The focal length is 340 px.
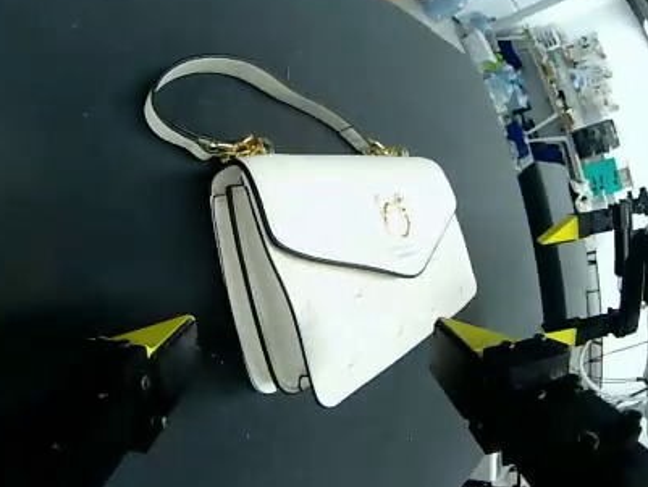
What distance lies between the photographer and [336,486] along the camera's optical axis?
223 millimetres

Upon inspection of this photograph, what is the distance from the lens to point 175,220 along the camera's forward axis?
182 millimetres

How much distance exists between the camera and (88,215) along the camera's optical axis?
0.147m

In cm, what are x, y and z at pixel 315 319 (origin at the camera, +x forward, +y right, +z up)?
(17.1, -0.4, -3.9)

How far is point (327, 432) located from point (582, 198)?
205.7cm

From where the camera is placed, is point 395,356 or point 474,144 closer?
point 395,356

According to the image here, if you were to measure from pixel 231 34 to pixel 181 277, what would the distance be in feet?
0.618

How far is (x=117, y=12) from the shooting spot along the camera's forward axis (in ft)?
0.529

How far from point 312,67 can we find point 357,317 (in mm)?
223

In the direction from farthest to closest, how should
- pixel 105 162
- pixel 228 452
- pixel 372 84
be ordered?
pixel 372 84 → pixel 228 452 → pixel 105 162

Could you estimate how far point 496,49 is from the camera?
3.325 meters

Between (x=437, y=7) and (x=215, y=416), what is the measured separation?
144.84 inches

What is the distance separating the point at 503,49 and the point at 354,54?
443.7 centimetres

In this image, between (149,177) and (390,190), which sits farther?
(390,190)

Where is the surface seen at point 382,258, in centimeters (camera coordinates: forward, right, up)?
(21.1, 3.6, -0.9)

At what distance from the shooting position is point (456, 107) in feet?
1.653

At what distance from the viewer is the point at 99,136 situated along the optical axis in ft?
0.507

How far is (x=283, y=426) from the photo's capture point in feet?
0.674

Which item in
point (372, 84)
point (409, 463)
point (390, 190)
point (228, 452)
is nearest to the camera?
point (228, 452)

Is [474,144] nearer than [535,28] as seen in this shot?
Yes

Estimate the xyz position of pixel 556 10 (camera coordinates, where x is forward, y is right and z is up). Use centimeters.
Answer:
(276.4, 296.7, 277.0)

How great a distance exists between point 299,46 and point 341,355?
10.28 inches

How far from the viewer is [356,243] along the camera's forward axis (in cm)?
20.1
